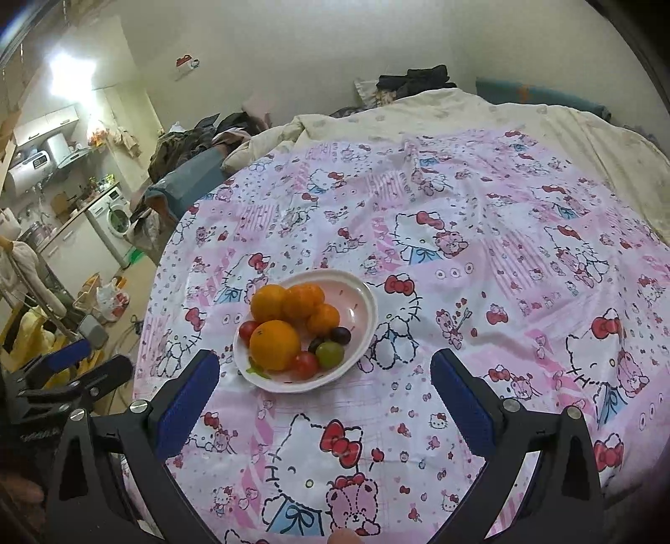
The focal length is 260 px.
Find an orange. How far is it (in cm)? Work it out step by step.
Pixel: (274, 344)
Edges: (248, 346), (301, 346)
Size in pixels = 301 - 248 = 53 px
Physical size ≈ 6.3 cm
Distance = focal length × physical size / size in pixels = 260 × 6.3 / 53 = 30.9 cm
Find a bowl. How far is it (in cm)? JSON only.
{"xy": [360, 300], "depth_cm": 33.4}
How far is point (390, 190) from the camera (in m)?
0.520
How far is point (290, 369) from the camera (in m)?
0.293
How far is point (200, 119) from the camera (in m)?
1.299
